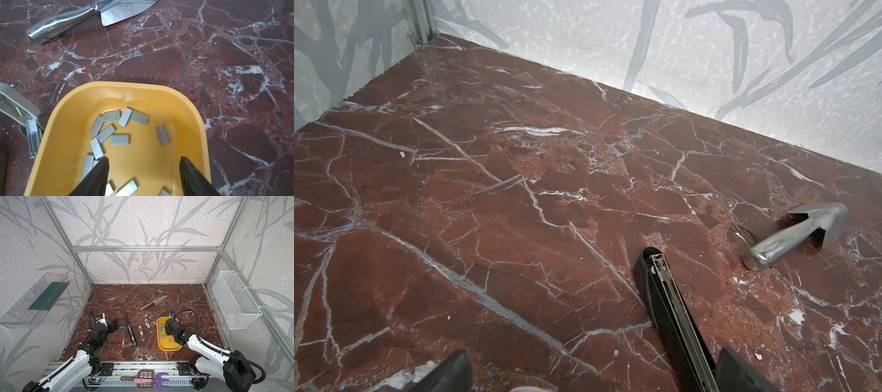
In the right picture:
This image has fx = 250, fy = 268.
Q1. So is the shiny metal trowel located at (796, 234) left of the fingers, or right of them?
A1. right

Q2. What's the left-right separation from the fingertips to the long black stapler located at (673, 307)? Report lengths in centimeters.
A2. 6.8 cm to the right

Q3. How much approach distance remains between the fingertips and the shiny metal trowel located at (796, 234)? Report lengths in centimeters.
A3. 19.8 cm

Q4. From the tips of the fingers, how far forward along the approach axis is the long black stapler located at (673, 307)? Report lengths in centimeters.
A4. 9.2 cm

